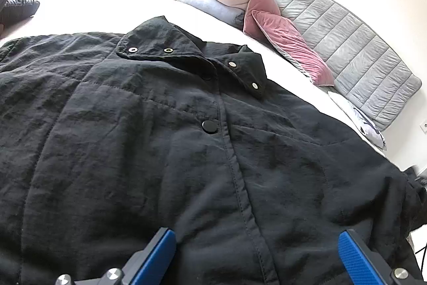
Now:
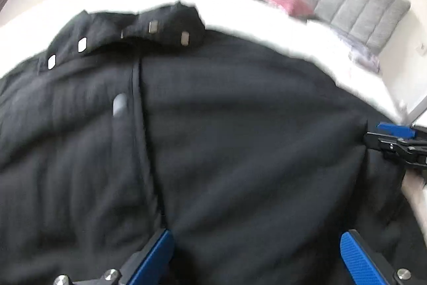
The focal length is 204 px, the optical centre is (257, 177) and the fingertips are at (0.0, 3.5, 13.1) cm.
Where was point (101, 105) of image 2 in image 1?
[191, 115]
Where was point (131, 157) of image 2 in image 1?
[227, 171]
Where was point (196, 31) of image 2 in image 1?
[262, 78]
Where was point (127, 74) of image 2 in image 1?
[212, 96]
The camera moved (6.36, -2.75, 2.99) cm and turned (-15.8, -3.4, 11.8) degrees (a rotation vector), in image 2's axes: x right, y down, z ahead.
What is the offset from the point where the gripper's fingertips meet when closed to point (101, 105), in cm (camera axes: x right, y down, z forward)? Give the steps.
In image 1: (191, 115)
Lens distortion: too large to triangulate
Depth by eye ≈ 12.2 cm
Right of the camera ≈ -12.8 cm
Down from the camera ≈ -5.9 cm
Offset = (right, down, depth) - fingertips = (-12.8, -5.9, 12.2) - (0.0, 3.5, 13.1) = (-12.8, -9.4, -0.9) cm
Between the fingers? no
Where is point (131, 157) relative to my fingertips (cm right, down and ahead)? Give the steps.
In image 1: (227, 171)
Lens distortion: too large to triangulate
Depth by eye ≈ 11.4 cm
Right of the camera ≈ -8.2 cm
Down from the camera ≈ -1.3 cm
Offset = (right, down, depth) - fingertips = (-8.2, -1.3, 11.4) - (0.0, 3.5, 13.1) = (-8.2, -4.8, -1.7) cm
Between the fingers? no
